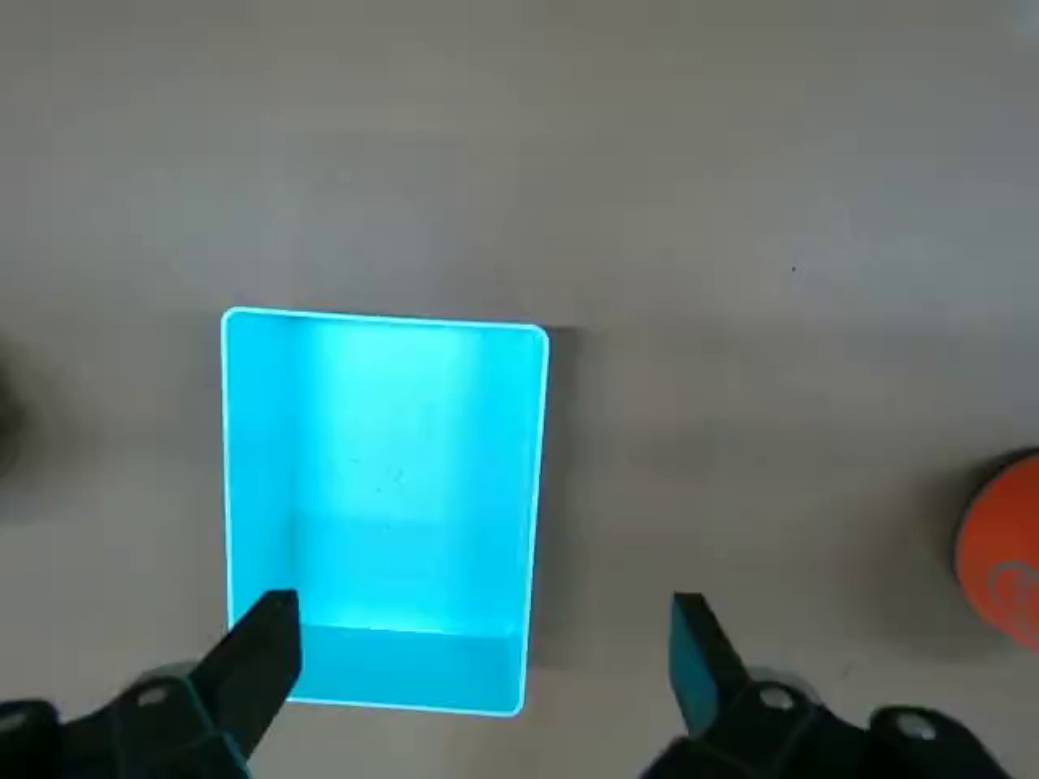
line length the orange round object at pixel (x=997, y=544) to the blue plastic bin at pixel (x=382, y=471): 54 centimetres
